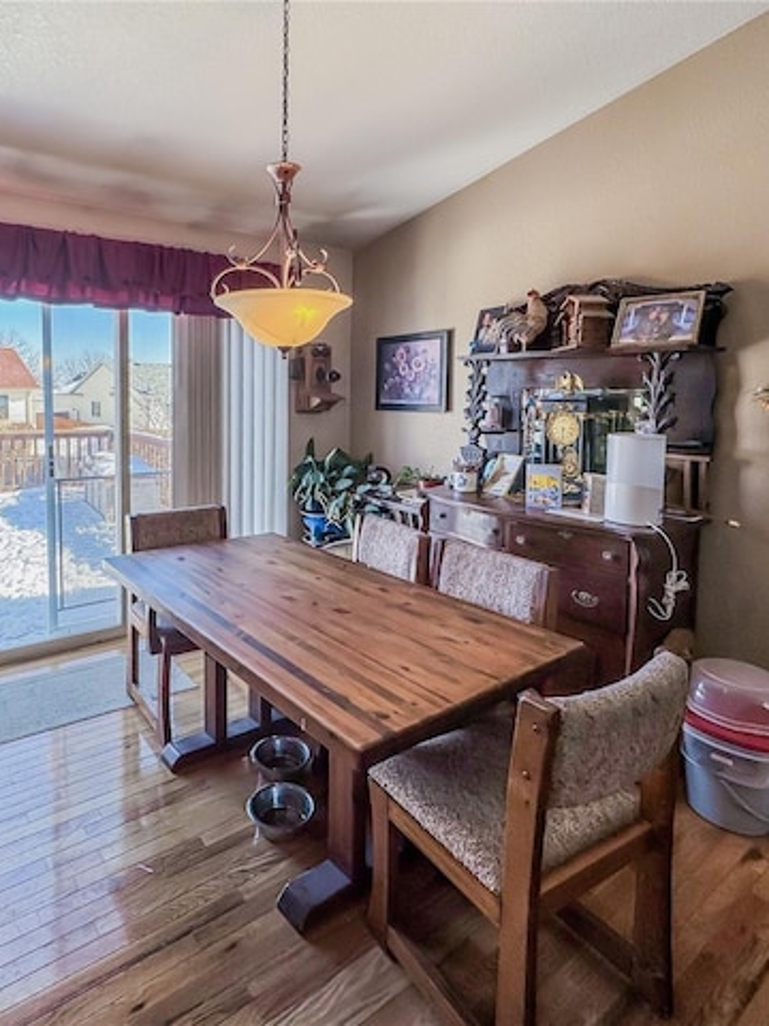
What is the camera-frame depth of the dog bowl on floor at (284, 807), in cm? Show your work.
Edges: (246, 811), (315, 811)
Physical span across the view ≈ 22.8 cm
Span in the image = 315 - 246 = 69 px
Focal length ≈ 630 px
Depth = focal length × physical span / span in the image = 630 × 22.8 / 69 = 208.2 cm
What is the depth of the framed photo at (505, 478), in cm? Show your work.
Edges: (508, 453), (497, 497)
Physical span across the view ≈ 23.0 cm
Span in the image = √((508 - 497)² + (497 - 453)²) = 45 px
Depth = focal length × physical span / span in the image = 630 × 23.0 / 45 = 322.0 cm
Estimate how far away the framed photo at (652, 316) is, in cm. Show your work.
Edges: (614, 322), (702, 318)
Physical span across the view ≈ 35.2 cm
Span in the image = √((702 - 614)² + (322 - 318)²) = 88 px
Depth = focal length × physical span / span in the image = 630 × 35.2 / 88 = 252.0 cm
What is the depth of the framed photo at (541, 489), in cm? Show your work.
Edges: (543, 463), (543, 510)
Physical span across the view ≈ 21.2 cm
Span in the image = 510 - 463 = 47 px
Depth = focal length × physical span / span in the image = 630 × 21.2 / 47 = 284.2 cm
